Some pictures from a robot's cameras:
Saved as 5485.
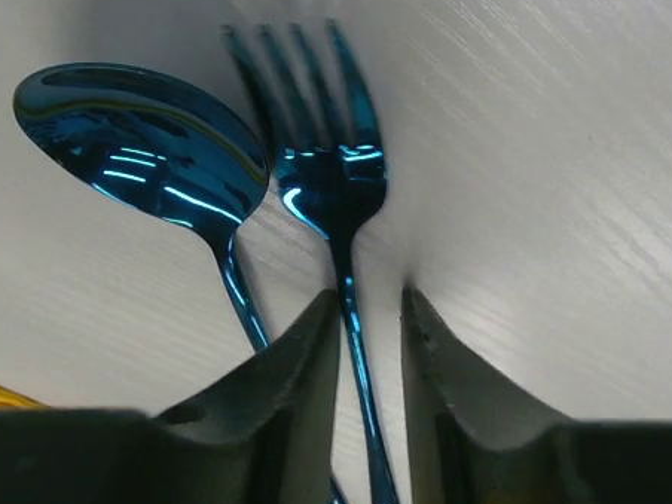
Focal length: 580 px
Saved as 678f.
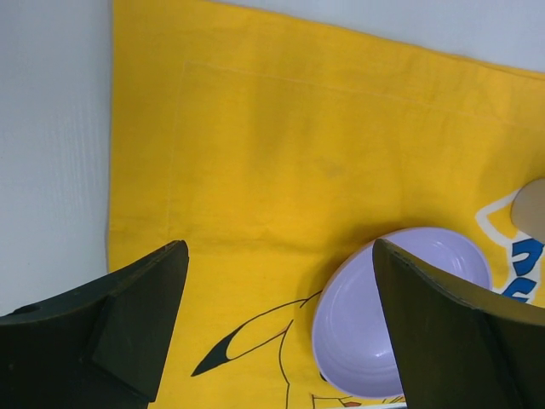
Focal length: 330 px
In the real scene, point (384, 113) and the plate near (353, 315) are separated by 199 mm, point to point.
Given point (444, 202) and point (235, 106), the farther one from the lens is point (444, 202).
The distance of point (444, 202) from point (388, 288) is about 235 mm.
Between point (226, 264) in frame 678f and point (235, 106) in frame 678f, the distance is 135 mm.
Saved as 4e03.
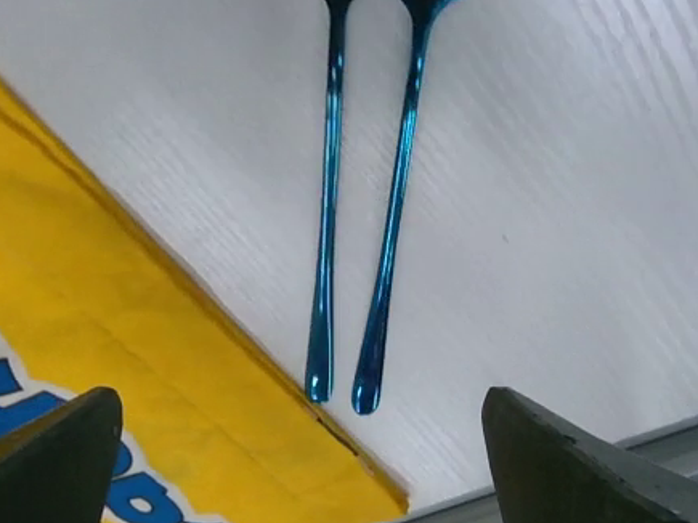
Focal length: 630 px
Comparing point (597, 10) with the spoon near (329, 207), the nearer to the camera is point (597, 10).
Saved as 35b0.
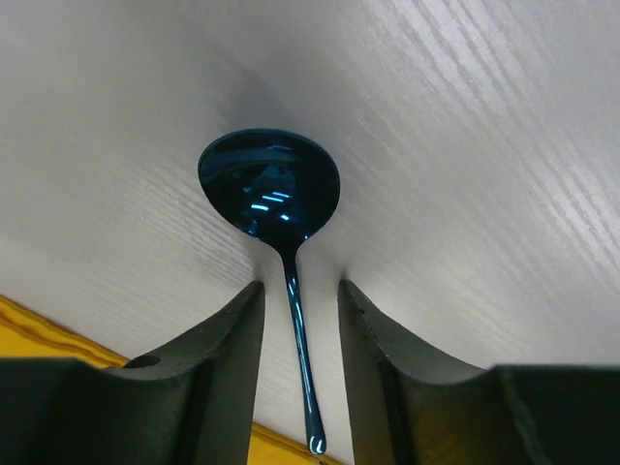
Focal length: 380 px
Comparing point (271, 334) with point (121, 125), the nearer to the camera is point (121, 125).
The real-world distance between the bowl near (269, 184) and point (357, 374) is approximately 55 mm.
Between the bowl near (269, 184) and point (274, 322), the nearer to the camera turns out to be the bowl near (269, 184).
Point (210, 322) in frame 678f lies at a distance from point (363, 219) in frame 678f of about 172 mm.
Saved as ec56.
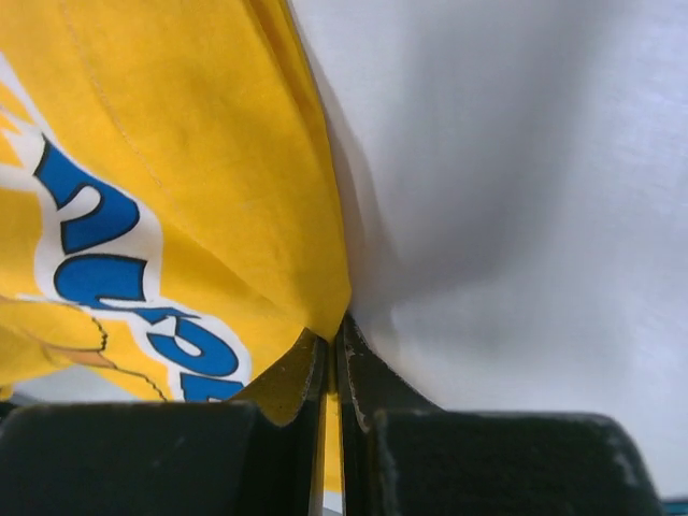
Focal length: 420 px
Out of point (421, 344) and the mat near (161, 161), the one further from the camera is point (421, 344).
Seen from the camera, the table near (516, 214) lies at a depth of 98 mm.
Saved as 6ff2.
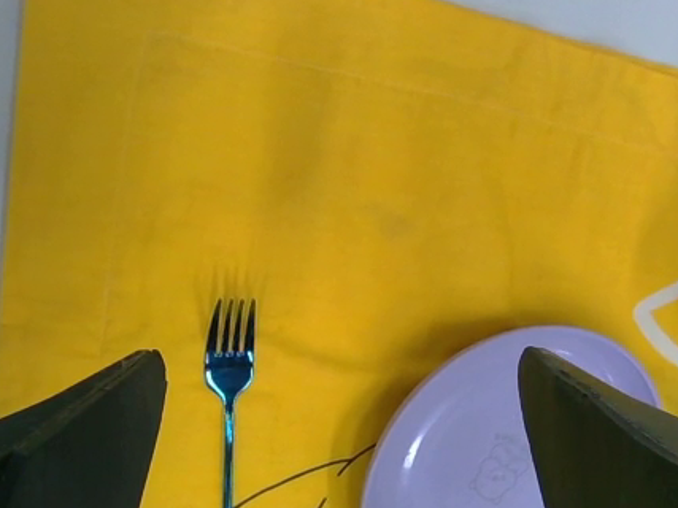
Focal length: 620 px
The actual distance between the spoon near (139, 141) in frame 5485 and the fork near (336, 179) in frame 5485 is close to 41 mm.
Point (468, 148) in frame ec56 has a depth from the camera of 92 mm.
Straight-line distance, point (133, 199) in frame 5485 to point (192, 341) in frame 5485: 64 mm.
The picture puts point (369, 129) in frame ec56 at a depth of 97 mm.
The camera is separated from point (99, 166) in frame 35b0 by 117 mm.
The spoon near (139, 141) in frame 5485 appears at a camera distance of 98 mm.
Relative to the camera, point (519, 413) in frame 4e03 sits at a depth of 124 mm.
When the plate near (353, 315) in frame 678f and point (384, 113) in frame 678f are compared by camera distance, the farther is the plate near (353, 315) in frame 678f.
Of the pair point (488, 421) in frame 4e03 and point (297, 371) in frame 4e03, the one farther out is point (297, 371) in frame 4e03.
